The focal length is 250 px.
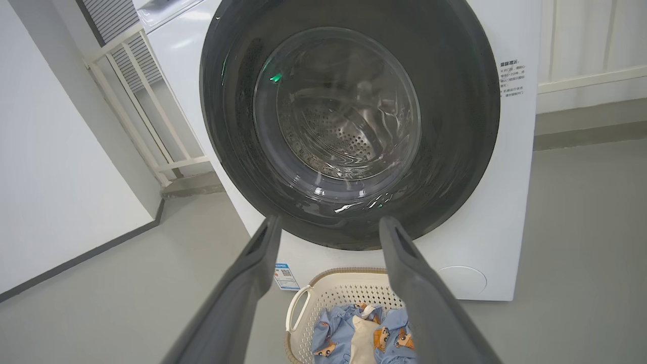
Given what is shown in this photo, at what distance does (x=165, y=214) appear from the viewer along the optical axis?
62.24 inches

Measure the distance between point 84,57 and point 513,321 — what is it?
2.19m

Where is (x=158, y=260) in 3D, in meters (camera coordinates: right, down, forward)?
(-0.727, 0.354, 1.107)

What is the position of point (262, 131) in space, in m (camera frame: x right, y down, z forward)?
(-0.112, -0.095, 0.476)

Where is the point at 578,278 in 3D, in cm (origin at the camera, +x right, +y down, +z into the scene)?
(55.1, 20.8, 50.9)

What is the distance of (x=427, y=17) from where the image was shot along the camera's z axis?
0.915 feet

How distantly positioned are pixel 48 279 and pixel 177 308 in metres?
1.11

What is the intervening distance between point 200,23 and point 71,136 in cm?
133.7

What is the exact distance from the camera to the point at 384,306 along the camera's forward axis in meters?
0.55

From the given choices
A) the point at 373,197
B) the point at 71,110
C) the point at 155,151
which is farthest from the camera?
the point at 155,151

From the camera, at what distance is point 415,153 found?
15.50 inches

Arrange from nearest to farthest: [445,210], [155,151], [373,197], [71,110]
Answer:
[445,210] < [373,197] < [71,110] < [155,151]

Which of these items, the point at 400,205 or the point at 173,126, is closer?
the point at 400,205

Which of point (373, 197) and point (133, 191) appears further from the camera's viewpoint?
point (133, 191)

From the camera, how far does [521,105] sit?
1.064 ft

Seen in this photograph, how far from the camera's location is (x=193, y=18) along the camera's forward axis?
392 millimetres

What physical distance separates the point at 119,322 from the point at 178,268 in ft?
0.81

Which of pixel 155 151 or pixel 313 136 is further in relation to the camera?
pixel 155 151

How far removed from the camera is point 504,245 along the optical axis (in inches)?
17.17

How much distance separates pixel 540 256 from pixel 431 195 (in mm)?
435

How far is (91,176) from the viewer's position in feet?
4.23

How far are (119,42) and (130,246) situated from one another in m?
1.11

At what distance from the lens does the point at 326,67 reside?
15.68 inches
